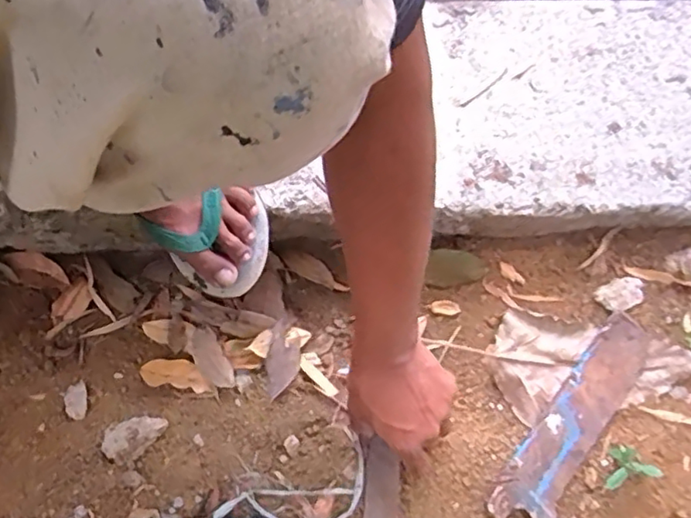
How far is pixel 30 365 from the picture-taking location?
593 mm

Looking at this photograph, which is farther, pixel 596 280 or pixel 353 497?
pixel 596 280

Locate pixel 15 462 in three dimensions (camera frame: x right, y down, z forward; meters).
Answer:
(-0.330, 0.205, 0.572)

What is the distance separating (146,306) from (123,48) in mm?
530

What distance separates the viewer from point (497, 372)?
65.7 centimetres

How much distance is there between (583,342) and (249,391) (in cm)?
34.7

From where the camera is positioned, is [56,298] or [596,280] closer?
[56,298]

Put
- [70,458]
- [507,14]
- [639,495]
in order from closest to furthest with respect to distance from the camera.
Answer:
[70,458] → [639,495] → [507,14]

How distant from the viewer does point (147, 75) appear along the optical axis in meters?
0.15

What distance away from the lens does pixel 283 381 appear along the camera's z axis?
64.2 centimetres

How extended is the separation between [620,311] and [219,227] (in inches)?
16.68

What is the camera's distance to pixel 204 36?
5.87 inches

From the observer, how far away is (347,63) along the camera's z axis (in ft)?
0.60

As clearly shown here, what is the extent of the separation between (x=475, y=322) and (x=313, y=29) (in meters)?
0.56

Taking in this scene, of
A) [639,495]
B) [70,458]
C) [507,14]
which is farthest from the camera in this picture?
[507,14]

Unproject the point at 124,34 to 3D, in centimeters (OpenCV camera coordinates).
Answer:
(-5.6, -5.7, 14.5)

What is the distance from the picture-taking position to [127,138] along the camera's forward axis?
172 mm

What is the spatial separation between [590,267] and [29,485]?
2.012ft

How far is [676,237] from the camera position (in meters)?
0.71

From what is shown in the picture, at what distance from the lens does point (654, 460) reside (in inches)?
25.70

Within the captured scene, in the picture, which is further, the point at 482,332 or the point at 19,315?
the point at 482,332

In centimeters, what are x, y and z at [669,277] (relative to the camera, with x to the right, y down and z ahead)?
(32.8, 1.7, 70.7)

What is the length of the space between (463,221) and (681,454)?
1.001 ft
